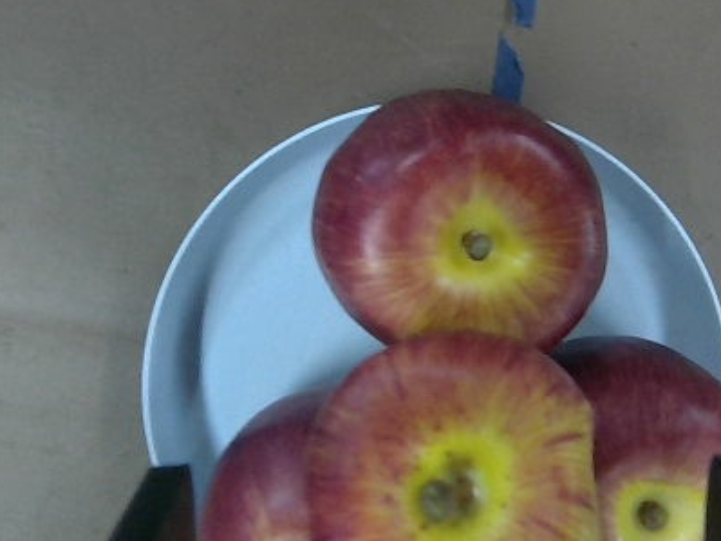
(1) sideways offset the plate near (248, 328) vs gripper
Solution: 5.7 cm to the left
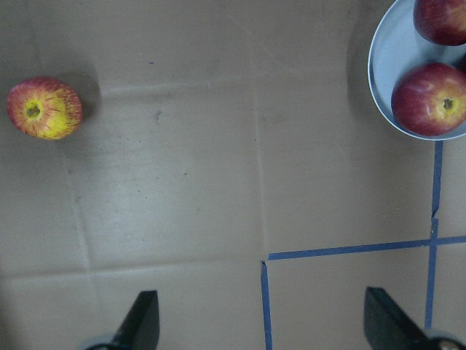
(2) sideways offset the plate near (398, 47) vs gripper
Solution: 18.1 cm to the right
